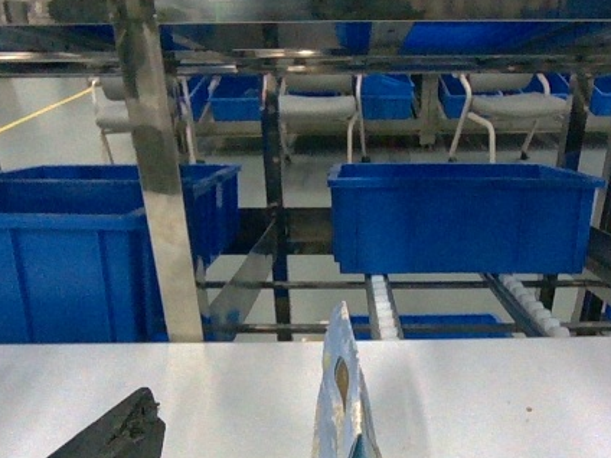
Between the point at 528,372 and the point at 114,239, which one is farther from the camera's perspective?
the point at 114,239

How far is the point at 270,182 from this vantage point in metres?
1.29

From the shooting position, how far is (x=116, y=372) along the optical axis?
0.57 meters

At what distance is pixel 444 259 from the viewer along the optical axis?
102.2 centimetres

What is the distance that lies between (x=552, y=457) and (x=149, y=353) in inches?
15.47

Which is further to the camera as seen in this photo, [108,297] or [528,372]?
[108,297]

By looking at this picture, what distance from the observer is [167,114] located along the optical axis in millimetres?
526

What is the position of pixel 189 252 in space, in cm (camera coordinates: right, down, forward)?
(-11.2, 2.4, 57.6)

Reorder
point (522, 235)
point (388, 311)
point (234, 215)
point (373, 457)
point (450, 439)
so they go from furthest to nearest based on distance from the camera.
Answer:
point (234, 215) > point (522, 235) > point (388, 311) > point (450, 439) > point (373, 457)

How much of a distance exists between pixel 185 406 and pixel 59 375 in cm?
14.2

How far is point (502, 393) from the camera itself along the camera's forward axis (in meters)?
0.51

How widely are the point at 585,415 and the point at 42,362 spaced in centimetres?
52.2

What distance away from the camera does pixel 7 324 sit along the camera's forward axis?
70.3cm

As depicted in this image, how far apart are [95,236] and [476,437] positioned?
456 millimetres

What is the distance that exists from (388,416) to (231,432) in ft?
0.45

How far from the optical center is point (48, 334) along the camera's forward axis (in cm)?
70.3

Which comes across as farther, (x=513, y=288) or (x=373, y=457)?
(x=513, y=288)

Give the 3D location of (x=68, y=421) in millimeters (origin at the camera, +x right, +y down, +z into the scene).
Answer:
(-209, 171, 513)

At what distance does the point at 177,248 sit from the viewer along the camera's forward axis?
0.57 metres

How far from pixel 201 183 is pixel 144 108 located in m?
0.44

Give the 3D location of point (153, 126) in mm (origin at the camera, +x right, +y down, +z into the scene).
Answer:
(-133, -90, 531)

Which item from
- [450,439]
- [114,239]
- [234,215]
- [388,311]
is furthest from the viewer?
[234,215]

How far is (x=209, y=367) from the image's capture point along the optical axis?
568 millimetres
